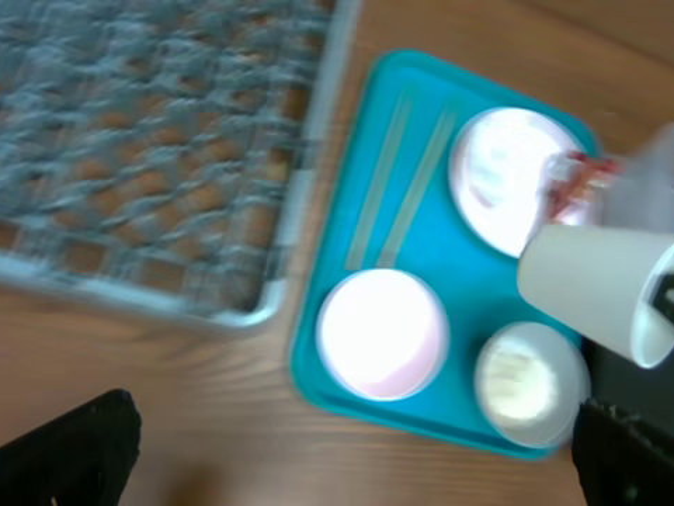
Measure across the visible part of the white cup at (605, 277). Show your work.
Real span ≈ 7.8 cm
Endpoints: (586, 336), (622, 230)
Apparent span = sqrt((622 - 586)^2 + (336 - 230)^2) = 112 px
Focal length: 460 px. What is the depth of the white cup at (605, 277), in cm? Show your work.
Distance = focal length * real span / apparent span = 460 * 7.8 / 112 = 32.0 cm
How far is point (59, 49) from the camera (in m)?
0.424
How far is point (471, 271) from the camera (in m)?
0.507
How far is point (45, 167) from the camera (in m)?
0.405
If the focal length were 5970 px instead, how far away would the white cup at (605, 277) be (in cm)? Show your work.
Distance = focal length * real span / apparent span = 5970 * 7.8 / 112 = 415.8 cm
